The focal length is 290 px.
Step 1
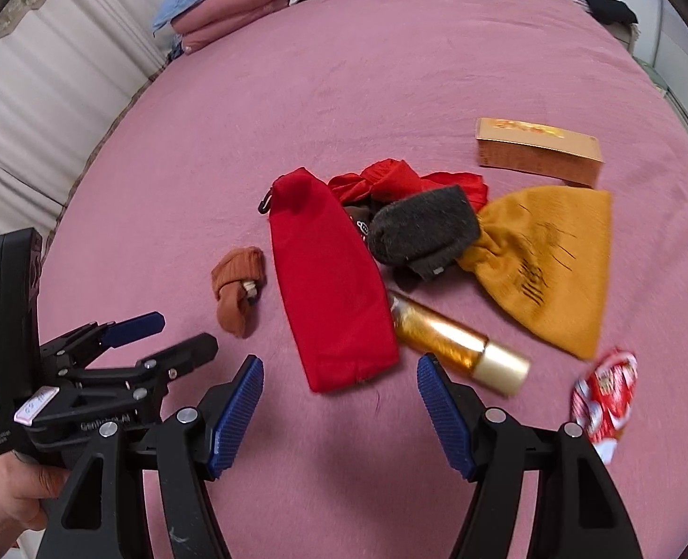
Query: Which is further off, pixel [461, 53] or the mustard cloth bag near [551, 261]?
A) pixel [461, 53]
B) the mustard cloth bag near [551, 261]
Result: A
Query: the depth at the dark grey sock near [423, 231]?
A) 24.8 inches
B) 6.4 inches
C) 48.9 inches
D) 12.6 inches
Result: B
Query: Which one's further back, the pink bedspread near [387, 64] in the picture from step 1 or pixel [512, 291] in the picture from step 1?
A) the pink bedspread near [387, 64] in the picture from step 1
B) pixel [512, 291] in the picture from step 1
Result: A
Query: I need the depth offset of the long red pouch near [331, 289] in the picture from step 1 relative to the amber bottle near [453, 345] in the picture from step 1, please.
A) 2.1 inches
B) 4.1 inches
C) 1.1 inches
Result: C
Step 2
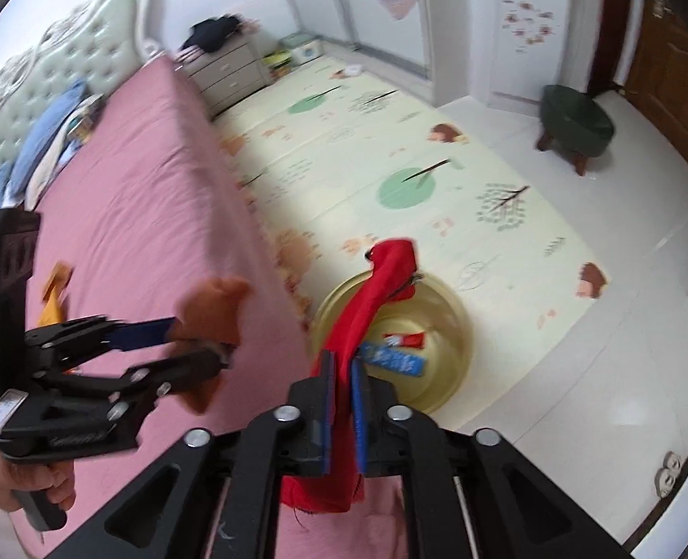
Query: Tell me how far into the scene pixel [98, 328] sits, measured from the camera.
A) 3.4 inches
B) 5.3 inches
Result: B
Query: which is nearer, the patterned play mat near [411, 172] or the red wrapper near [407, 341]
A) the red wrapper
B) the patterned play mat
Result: A
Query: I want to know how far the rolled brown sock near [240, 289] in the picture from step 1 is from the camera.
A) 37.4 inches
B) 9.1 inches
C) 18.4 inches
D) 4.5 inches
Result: B
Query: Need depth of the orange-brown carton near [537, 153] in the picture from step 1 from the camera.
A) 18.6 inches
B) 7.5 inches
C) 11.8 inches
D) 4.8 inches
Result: B
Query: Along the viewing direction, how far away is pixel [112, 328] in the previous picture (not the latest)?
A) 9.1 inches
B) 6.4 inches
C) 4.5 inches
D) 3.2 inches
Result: B
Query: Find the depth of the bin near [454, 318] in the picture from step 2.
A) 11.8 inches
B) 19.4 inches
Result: B
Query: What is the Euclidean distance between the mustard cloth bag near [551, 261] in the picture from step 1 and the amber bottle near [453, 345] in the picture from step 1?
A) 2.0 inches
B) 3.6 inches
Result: B
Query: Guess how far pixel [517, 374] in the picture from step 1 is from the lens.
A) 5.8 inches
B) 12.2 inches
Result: A
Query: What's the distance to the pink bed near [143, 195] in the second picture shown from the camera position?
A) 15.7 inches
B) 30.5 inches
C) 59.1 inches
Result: A
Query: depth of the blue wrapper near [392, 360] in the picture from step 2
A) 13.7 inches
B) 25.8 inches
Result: B
